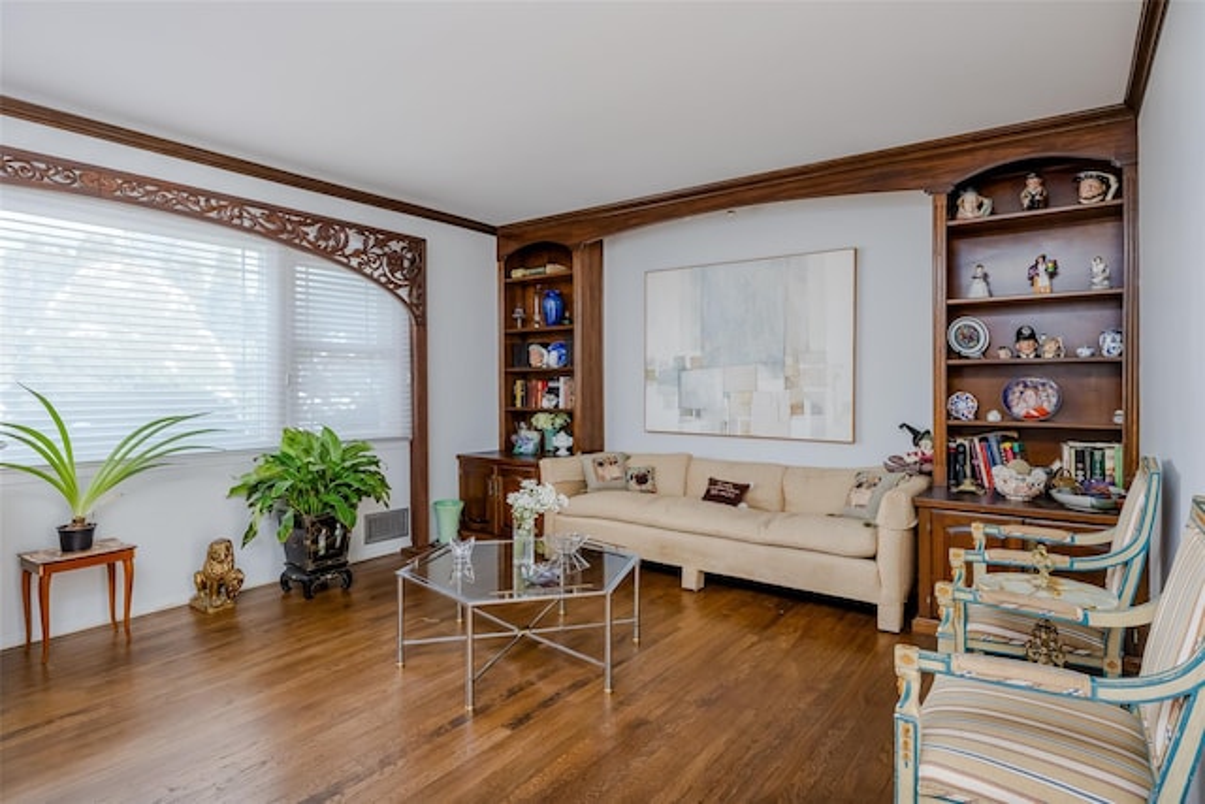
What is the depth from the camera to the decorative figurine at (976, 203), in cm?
366.8
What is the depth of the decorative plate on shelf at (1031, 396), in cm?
361.3
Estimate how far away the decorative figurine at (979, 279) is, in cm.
371.1
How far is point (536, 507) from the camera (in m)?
3.152
